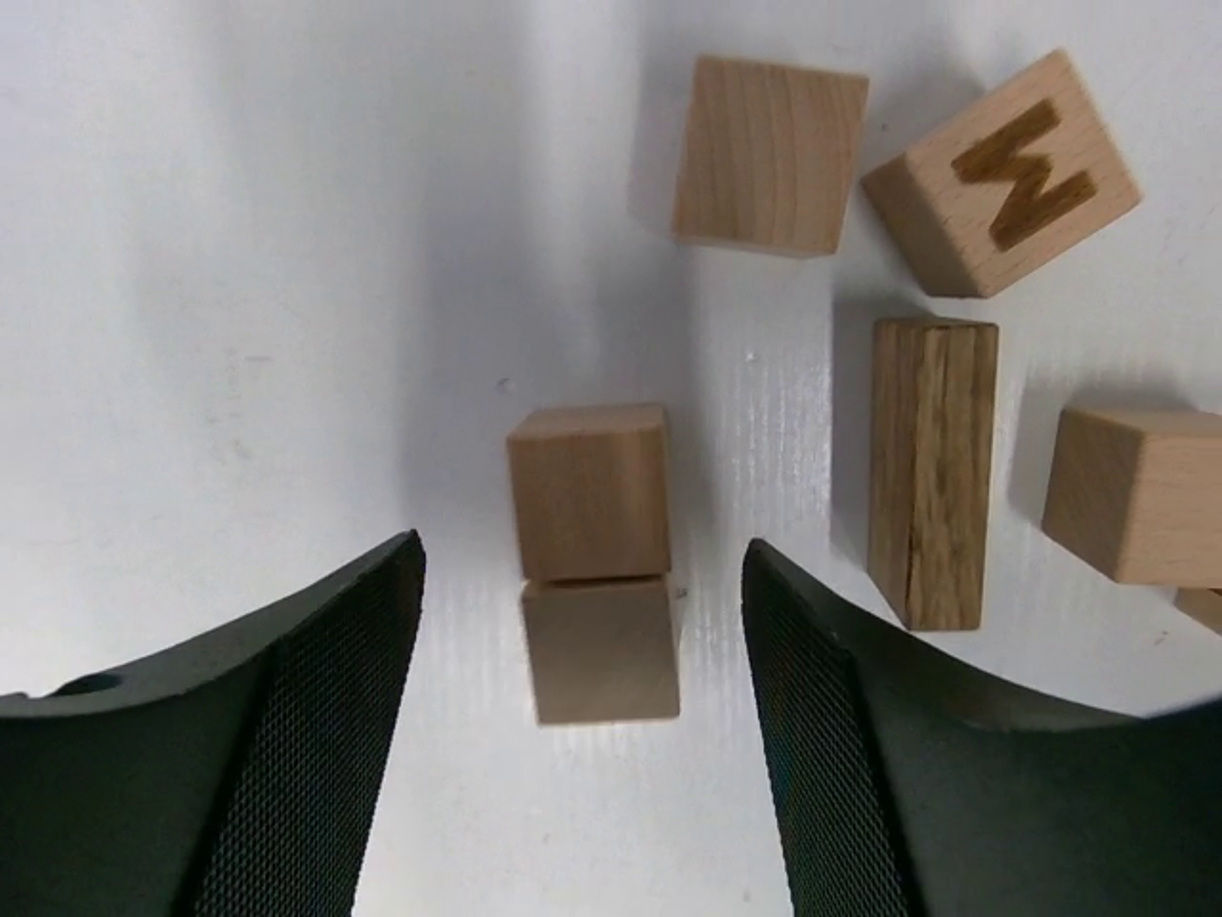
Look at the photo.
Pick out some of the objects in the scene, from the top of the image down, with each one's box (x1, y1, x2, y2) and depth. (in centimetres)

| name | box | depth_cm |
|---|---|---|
| wooden cube | [863, 52, 1140, 298] | 12.5 |
| wooden cube | [672, 55, 869, 258] | 12.8 |
| wooden cube | [867, 319, 999, 630] | 13.4 |
| wooden cube | [508, 405, 670, 583] | 14.1 |
| wooden cube | [1043, 407, 1222, 588] | 13.7 |
| wooden cube | [523, 577, 680, 724] | 15.1 |
| wooden cube | [1176, 588, 1222, 634] | 16.1 |

